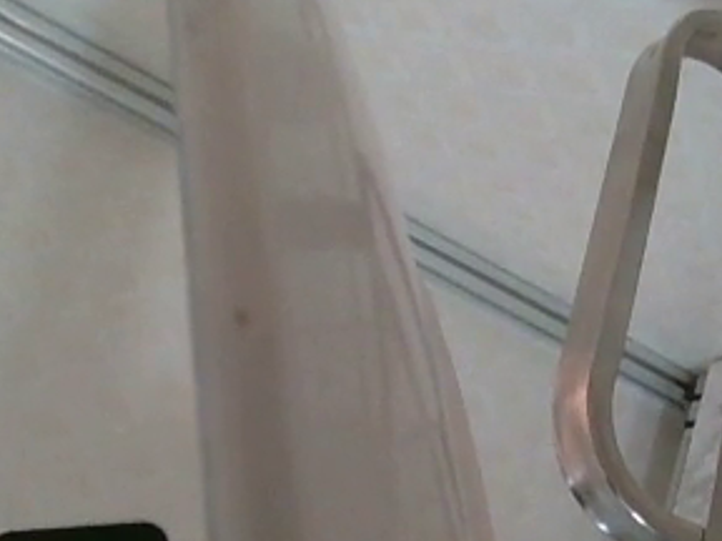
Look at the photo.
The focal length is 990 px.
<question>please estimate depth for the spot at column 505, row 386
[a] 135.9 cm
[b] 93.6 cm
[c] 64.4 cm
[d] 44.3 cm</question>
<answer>b</answer>
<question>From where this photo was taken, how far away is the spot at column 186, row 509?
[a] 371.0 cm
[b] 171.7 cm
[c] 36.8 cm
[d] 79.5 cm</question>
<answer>d</answer>
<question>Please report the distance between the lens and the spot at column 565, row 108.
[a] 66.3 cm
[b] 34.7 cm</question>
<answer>a</answer>
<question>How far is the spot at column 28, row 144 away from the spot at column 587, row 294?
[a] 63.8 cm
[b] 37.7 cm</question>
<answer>a</answer>
